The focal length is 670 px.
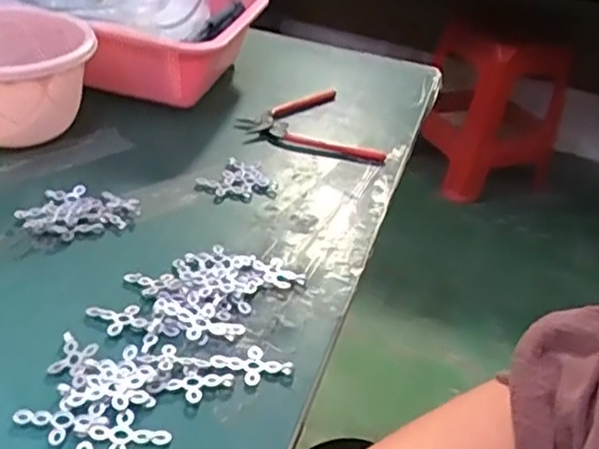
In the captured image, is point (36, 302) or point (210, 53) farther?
point (210, 53)

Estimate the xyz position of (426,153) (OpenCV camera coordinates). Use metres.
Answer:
(0.347, -0.194, 1.855)

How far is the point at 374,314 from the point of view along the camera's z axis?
1.543 metres

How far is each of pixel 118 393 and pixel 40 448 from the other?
4.9 cm

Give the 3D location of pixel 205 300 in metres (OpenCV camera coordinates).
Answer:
(-0.062, 0.050, 0.441)

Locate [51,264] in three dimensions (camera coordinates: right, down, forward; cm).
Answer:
(-17.6, 2.8, 46.9)

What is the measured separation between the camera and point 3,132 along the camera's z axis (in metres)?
0.548

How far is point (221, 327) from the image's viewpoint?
1.394ft

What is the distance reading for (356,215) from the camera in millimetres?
556

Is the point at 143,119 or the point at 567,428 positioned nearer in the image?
the point at 567,428

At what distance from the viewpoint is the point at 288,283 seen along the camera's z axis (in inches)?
18.47

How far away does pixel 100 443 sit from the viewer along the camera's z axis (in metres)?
0.347

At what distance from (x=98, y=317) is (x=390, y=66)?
54.5 cm

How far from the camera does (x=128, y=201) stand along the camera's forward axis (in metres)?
0.526

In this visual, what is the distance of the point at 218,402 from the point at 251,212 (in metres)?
0.196

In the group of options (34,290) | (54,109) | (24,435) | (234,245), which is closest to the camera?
(24,435)

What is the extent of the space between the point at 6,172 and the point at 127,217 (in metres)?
0.120

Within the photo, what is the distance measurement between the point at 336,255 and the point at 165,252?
0.128 metres

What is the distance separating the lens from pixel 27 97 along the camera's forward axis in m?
0.537

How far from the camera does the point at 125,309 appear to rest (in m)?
0.428

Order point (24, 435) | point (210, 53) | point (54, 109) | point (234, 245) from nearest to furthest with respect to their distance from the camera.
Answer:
point (24, 435) < point (234, 245) < point (54, 109) < point (210, 53)

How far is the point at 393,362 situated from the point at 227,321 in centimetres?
110.0

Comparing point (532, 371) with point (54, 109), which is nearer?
point (532, 371)
